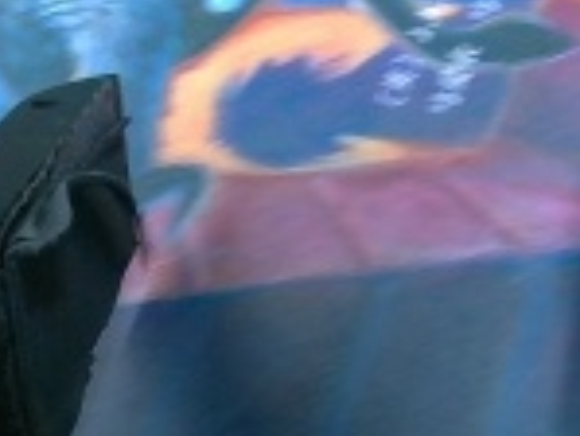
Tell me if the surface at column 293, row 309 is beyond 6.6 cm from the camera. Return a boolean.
true
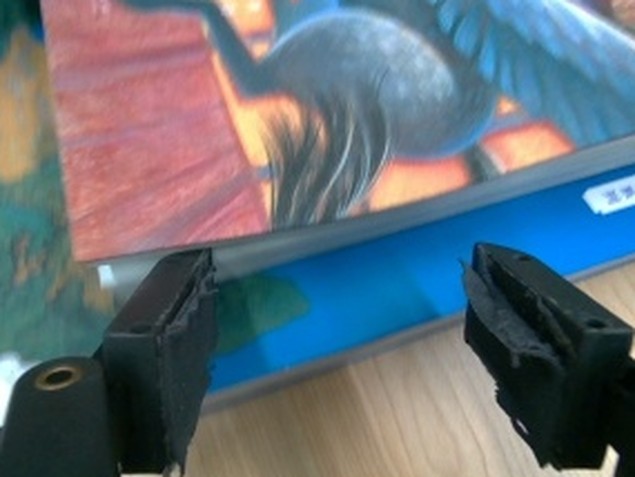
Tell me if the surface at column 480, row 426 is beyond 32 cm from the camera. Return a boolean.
false
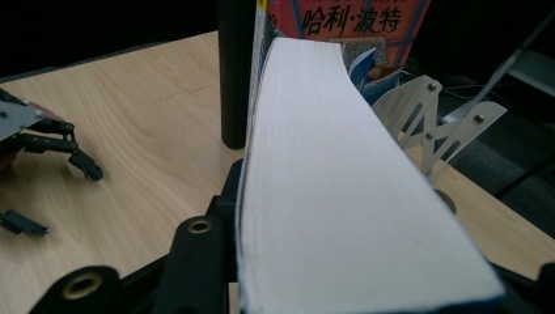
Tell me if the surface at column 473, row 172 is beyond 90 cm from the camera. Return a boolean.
true
